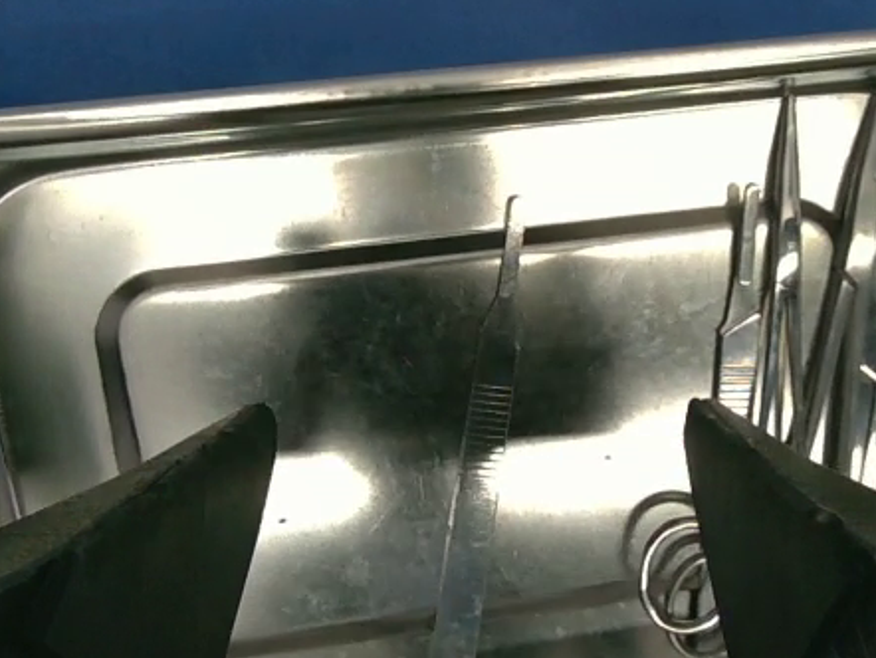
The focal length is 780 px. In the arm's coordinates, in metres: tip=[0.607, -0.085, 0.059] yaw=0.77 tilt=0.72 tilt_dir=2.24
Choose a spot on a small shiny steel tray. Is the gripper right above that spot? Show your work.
Small shiny steel tray: at (111, 276)
Spot straight below the gripper: (474, 371)
Gap right in the picture: about -0.080 m
Gap up in the picture: about 0.023 m
Picture right, in the arm's axes = (cos(yaw), sin(yaw)) = (cos(0.77), sin(0.77)) = (0.718, 0.696)
Picture up, in the arm's axes = (-sin(yaw), cos(yaw)) = (-0.696, 0.718)
Move = gap right * picture right + gap up * picture up = -0.080 * (0.718, 0.696) + 0.023 * (-0.696, 0.718) = (-0.073, -0.039) m
Goal = tip + move = (0.607, -0.085) + (-0.073, -0.039) = (0.534, -0.124) m
Distance to move = sqrt((-0.073)^2 + (-0.039)^2) = 0.083 m
Lined up (within 0.02 m)? 0.083 >= 0.02, so no
